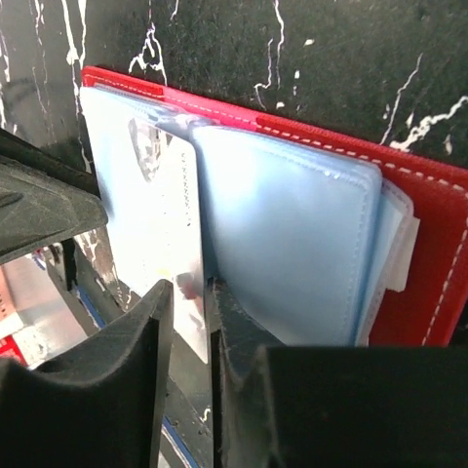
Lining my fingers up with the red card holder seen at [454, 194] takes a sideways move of 53 mm right.
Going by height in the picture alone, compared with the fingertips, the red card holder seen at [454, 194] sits higher.
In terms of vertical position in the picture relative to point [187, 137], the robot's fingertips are further down.
